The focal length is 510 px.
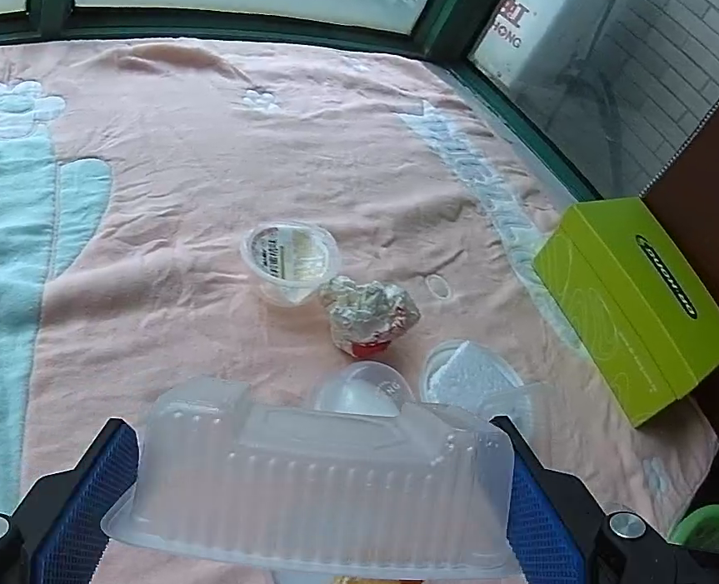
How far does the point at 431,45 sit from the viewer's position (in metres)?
0.80

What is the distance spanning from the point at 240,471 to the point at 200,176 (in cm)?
34.8

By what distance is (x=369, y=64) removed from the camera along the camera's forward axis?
68.8 centimetres

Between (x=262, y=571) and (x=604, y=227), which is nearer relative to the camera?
(x=262, y=571)

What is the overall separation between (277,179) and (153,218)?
12.7cm

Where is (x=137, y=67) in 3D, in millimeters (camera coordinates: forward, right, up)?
(465, -227, 237)

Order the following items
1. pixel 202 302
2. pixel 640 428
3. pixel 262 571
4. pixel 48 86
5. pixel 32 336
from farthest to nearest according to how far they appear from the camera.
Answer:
pixel 640 428 > pixel 48 86 > pixel 202 302 > pixel 32 336 > pixel 262 571

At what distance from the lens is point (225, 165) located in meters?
0.42

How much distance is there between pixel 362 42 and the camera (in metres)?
0.73

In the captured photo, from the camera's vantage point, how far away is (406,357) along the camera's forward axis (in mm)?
372

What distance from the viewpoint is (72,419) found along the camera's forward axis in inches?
9.52

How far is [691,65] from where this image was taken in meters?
0.96

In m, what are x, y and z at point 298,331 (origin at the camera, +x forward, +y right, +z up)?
(0.346, -0.041, -0.027)

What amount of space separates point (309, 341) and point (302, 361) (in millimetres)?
17

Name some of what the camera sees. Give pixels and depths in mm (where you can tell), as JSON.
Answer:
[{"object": "clear car-shaped plastic tray", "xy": [307, 481]}, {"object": "pink blanket", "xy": [157, 190], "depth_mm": 373}]

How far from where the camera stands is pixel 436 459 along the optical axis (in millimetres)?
104

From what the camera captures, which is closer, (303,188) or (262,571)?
(262,571)

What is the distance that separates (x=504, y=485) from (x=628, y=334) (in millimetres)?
395
